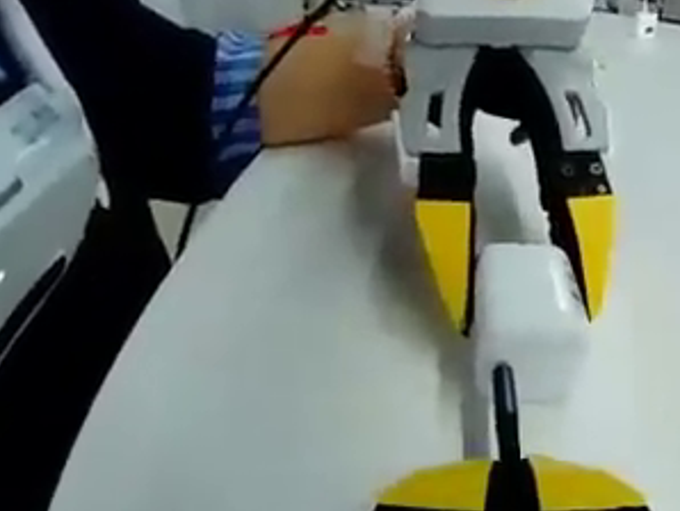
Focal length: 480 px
<question>How far does the adapter located at (525, 322) sit from the black Type-C plug located at (503, 407)? Round it.</question>
<answer>~3 cm</answer>
<question>what depth is the adapter located at (525, 322) at
Round it.</question>
<answer>14 cm or so.</answer>
<question>How far would I have to move to get from the surface at (541, 430) to the surface at (290, 347) in a straight line? Round it.</question>
<answer>About 10 cm apart.</answer>
<question>Which of the surface at (414, 65) and the surface at (384, 457) is at the front, depth-wise?</question>
<answer>It looks like the surface at (384, 457) is nearer.</answer>
